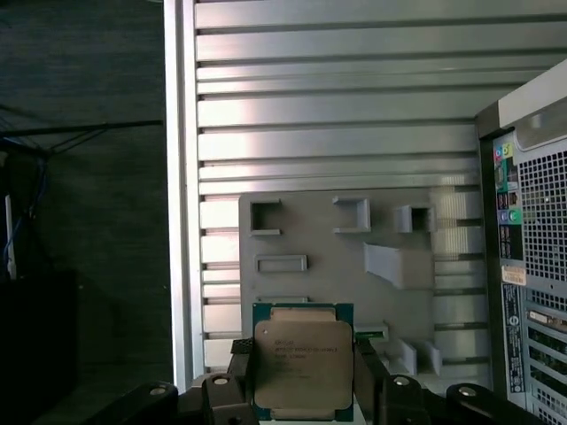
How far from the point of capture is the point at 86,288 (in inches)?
48.61

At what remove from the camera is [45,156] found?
114.6cm

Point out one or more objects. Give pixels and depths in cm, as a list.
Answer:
- cpu [303, 370]: 15.1 cm
- grey fixture tray [319, 230]: 40.1 cm
- slatted aluminium table [337, 88]: 41.2 cm

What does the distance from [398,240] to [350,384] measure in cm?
27.4

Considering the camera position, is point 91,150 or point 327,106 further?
point 91,150

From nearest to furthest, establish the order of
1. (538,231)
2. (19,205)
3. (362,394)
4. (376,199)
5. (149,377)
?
(362,394) < (538,231) < (376,199) < (19,205) < (149,377)

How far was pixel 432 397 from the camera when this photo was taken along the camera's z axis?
0.366ft

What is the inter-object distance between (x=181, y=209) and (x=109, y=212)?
3.212 ft

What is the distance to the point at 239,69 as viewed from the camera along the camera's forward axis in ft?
1.36

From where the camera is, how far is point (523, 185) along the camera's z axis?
34.8 cm

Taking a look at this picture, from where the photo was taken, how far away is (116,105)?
1.28 meters

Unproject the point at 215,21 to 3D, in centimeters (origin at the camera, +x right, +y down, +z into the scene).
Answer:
(-7.9, -23.3, 41.8)

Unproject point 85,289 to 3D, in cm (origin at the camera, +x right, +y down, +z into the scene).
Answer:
(-69.4, 25.8, 123.4)

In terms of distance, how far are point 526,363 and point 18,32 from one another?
176.7 cm

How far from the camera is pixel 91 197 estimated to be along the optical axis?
4.120 ft

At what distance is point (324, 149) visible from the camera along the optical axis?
0.41 m

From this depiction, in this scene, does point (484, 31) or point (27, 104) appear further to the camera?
point (27, 104)

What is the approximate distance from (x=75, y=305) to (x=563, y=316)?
1.36m
